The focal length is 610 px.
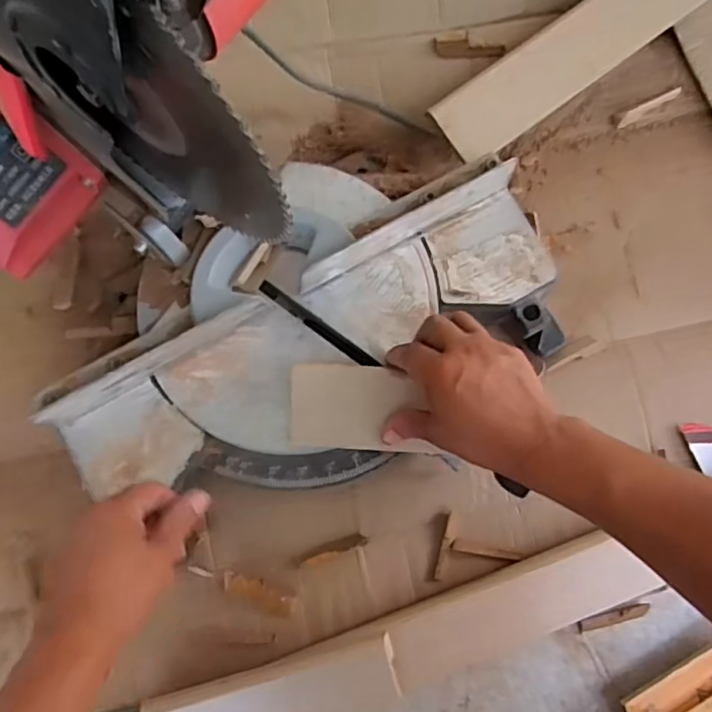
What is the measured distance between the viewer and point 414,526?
56.3 cm

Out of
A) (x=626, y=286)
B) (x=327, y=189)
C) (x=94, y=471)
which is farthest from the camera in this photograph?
(x=626, y=286)

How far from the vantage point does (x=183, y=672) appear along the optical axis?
526mm

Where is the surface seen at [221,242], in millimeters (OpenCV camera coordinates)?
(-109, -89, 522)

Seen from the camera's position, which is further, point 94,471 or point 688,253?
point 688,253

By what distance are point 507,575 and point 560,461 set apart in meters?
0.200

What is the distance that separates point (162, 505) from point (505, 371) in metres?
0.260

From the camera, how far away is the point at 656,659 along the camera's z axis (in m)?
0.524

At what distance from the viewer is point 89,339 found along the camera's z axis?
57.8 cm

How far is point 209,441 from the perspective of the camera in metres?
0.535

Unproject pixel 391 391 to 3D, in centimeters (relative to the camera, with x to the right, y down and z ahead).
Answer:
(3.3, 3.5, 54.0)

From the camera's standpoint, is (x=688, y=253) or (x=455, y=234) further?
(x=688, y=253)

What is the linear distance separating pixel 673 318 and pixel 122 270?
551mm

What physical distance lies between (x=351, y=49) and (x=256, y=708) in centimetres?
62.9

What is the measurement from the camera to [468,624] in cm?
52.1

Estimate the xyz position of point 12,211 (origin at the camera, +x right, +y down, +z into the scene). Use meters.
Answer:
(-0.239, -0.097, 0.453)

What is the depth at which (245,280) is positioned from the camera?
0.528m

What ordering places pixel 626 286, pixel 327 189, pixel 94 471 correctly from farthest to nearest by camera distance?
pixel 626 286 > pixel 327 189 > pixel 94 471

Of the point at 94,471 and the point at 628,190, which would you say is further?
the point at 628,190

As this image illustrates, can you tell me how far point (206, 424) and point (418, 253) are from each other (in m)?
0.236

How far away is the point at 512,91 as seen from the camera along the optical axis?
1.955 ft

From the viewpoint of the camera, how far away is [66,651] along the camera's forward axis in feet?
1.105

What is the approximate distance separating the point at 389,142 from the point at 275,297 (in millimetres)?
209
